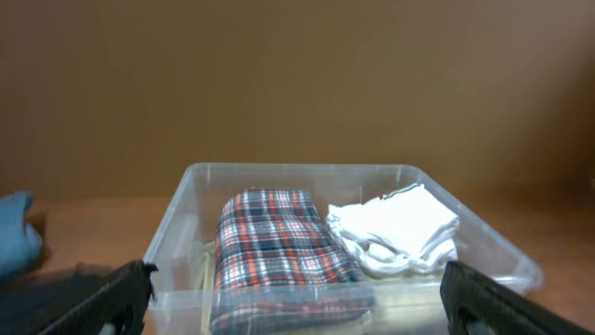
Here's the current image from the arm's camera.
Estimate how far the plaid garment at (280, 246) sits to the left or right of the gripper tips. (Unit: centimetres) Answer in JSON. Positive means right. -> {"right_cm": -2.3}
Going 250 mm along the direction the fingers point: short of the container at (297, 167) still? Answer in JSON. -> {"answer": true}
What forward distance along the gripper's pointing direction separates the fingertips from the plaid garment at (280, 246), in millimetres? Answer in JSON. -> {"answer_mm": 222}
